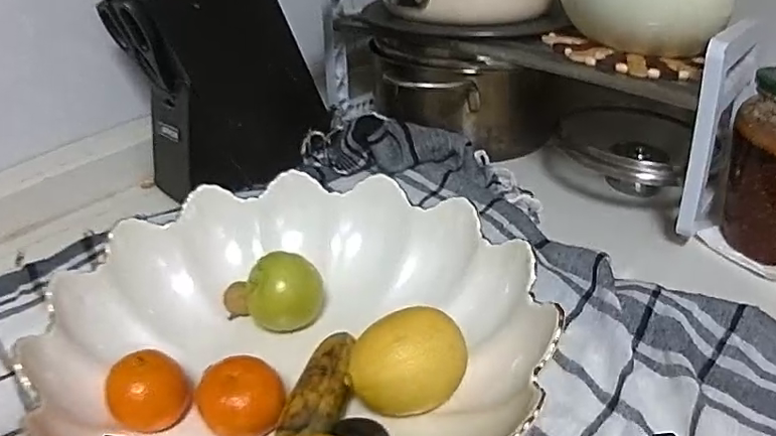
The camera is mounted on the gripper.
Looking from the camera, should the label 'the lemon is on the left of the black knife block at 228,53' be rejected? yes
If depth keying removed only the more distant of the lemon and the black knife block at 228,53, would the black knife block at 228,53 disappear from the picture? yes
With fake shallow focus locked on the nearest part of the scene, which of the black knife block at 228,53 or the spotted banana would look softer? the black knife block
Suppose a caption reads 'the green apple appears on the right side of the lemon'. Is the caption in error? yes
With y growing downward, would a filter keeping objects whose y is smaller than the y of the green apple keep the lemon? no
